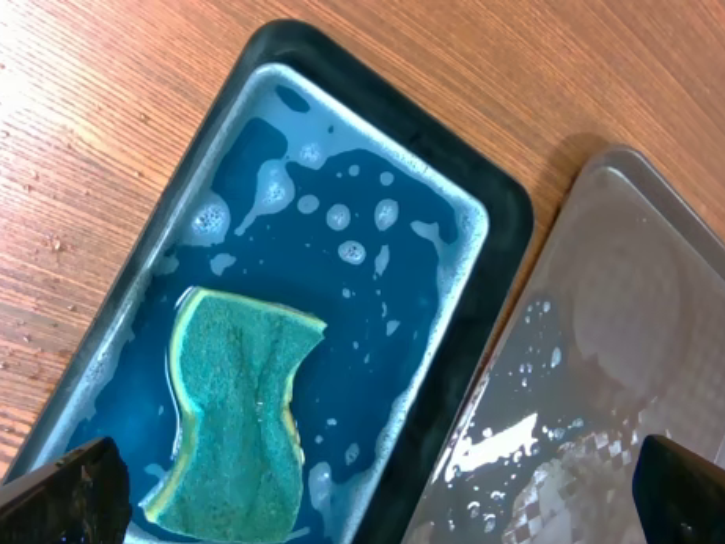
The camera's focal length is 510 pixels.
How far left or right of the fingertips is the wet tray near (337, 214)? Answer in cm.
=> 2.5 cm left
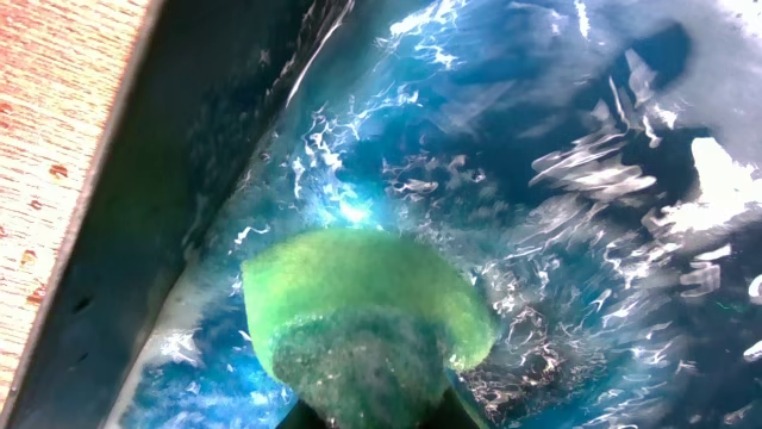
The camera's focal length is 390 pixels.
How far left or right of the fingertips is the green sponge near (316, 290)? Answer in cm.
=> 1.3 cm left
